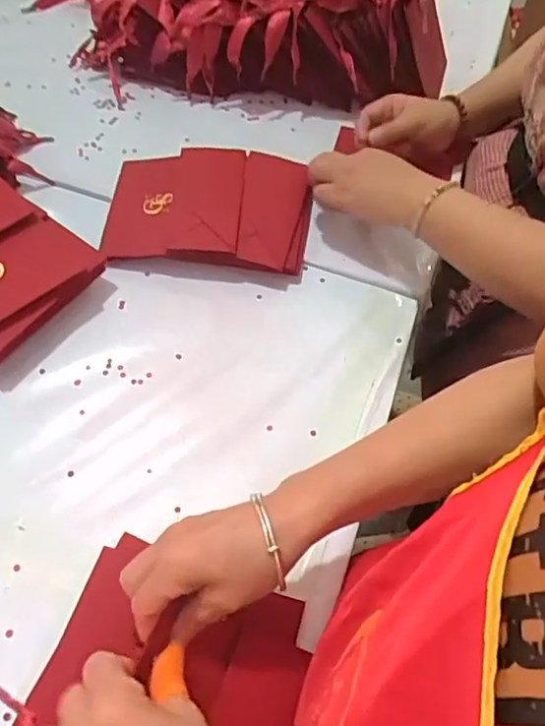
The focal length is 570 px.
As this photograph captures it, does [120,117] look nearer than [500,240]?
No

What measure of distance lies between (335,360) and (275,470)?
12.3cm

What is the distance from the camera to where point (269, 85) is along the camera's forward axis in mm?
694

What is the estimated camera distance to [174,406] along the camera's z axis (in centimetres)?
49.9

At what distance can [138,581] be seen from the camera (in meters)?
0.340

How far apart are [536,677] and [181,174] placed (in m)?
0.559

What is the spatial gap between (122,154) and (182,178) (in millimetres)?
100

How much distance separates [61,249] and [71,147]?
0.637 ft

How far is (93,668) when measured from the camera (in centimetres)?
29.7

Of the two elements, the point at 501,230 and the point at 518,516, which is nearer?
the point at 518,516

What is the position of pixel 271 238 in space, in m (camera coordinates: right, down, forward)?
(-0.001, -0.124, 0.569)

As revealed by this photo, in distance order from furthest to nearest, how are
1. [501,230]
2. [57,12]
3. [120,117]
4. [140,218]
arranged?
1. [57,12]
2. [120,117]
3. [140,218]
4. [501,230]

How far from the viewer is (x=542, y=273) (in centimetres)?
46.6

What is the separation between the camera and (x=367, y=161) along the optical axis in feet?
1.795

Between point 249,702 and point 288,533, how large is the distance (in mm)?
129

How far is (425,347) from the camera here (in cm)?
77.9

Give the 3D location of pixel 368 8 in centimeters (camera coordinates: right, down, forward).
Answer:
(10.8, -39.9, 64.2)

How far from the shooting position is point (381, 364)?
53.5cm

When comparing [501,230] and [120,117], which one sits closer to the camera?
[501,230]

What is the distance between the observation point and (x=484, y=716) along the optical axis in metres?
0.163

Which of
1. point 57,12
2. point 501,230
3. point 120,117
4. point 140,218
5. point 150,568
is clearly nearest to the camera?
point 150,568

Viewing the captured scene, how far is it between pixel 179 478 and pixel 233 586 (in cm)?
15.9

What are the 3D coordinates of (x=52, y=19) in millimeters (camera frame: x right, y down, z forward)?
(-301, -470, 780)
